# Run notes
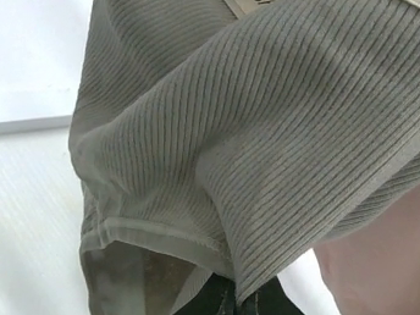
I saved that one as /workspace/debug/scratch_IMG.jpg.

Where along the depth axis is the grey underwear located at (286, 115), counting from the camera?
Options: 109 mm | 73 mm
109 mm
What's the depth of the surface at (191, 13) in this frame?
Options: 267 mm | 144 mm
144 mm
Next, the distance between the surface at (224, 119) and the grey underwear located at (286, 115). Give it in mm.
17 mm
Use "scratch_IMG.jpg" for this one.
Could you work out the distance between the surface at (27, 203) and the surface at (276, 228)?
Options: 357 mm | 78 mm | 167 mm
357 mm
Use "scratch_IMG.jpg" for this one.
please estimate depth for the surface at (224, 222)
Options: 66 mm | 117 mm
117 mm
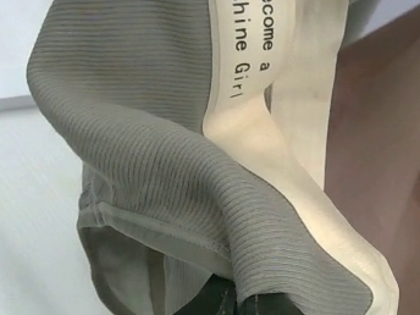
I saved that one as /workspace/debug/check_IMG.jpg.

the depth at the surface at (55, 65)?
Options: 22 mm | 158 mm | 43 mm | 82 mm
158 mm
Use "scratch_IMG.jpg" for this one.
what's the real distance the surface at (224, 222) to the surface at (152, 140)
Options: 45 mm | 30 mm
30 mm
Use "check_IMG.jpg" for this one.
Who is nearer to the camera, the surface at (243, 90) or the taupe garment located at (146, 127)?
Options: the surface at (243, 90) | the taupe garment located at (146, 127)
the taupe garment located at (146, 127)
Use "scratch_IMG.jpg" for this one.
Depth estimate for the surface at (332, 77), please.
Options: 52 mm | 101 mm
101 mm
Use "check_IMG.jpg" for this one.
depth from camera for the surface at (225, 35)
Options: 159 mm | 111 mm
159 mm
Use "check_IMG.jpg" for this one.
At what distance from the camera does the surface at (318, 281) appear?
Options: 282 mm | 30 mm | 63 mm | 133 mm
133 mm
